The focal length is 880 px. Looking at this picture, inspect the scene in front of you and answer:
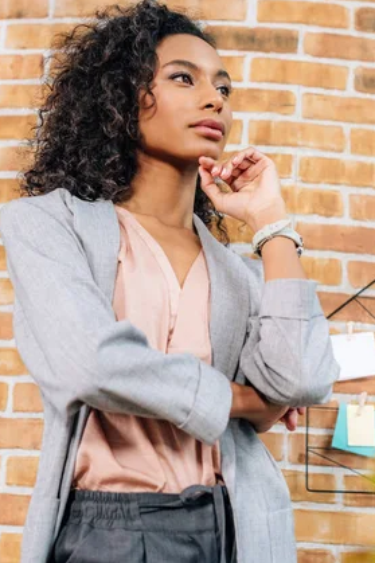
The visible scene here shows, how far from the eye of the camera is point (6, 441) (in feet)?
6.77

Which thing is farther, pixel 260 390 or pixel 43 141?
pixel 43 141

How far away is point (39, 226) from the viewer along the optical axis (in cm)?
144

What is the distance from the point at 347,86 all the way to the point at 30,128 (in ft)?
2.63

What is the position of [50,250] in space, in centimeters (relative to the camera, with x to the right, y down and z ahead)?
(-22, -5, 139)

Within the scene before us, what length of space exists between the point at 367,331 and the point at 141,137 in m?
0.77

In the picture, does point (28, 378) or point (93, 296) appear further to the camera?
point (28, 378)

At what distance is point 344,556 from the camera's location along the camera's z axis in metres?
1.94

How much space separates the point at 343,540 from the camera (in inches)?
78.0

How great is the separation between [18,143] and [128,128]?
636 millimetres

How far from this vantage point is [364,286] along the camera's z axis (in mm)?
2106

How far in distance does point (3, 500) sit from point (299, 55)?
129cm

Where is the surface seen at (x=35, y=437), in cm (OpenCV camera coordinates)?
(-35, 36, 205)

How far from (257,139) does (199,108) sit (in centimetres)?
58

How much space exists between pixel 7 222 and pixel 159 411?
455 mm

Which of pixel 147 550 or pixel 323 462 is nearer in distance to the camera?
pixel 147 550

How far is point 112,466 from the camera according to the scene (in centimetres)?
129

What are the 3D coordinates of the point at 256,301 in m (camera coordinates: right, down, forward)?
(0.12, 0.04, 1.57)

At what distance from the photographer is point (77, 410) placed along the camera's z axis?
129 cm

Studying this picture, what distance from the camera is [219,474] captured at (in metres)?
1.37

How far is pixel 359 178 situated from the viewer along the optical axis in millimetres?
2155

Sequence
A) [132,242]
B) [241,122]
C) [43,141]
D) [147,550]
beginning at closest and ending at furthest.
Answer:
[147,550]
[132,242]
[43,141]
[241,122]

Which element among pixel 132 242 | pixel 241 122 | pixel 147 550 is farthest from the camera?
pixel 241 122
